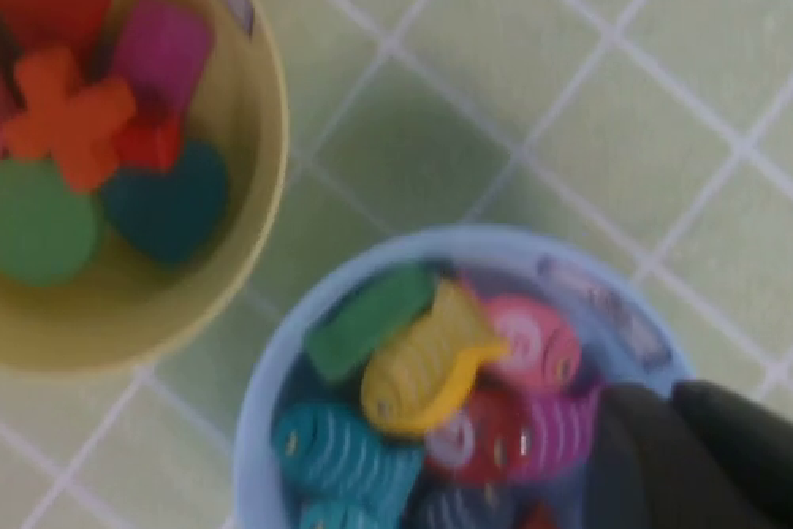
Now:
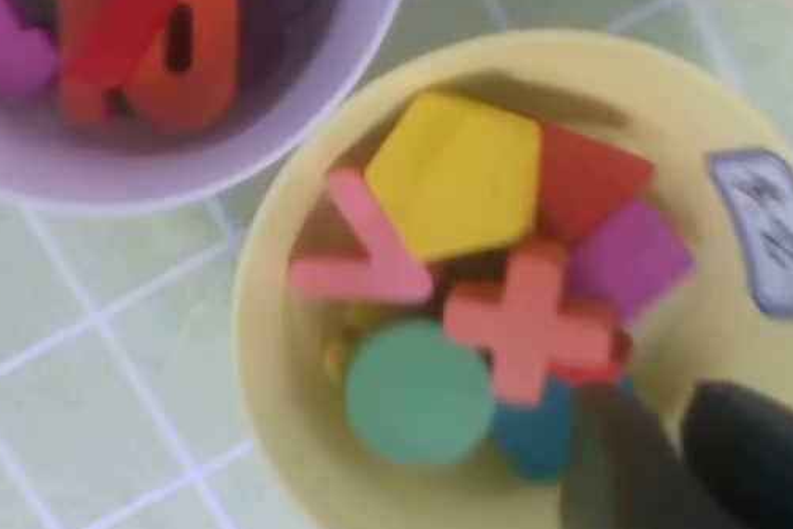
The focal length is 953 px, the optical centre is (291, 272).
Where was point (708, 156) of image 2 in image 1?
out of view
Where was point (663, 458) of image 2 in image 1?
on the gripper
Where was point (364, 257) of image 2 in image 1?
out of view
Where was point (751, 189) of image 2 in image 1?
out of view
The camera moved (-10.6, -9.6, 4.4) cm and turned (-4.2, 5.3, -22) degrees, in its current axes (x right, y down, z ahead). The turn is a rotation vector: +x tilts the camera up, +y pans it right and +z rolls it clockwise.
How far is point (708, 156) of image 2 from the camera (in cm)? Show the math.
Match in image 1: out of view, so can't triangulate
Depth by eye ~ 19.6 cm
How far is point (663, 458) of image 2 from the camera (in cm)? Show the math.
Match in image 1: it moves with the camera, so can't triangulate
Depth by eye ~ 9.3 cm
